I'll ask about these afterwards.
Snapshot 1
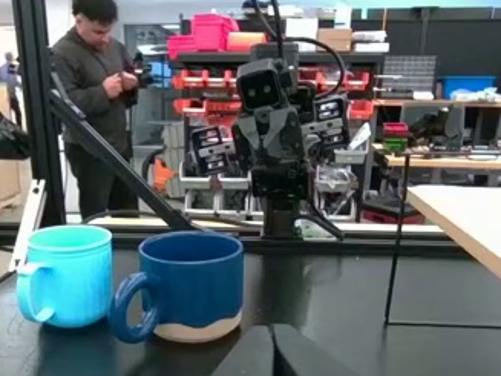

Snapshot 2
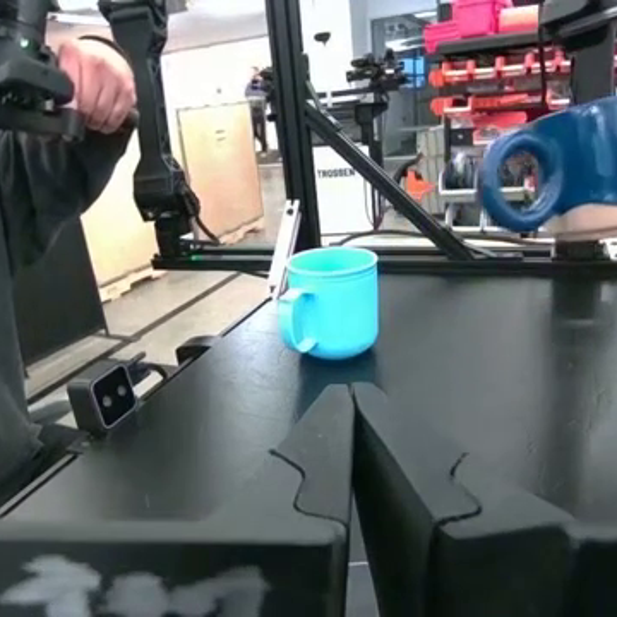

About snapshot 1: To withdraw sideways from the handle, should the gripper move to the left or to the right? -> Right.
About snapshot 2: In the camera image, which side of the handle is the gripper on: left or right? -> Left.
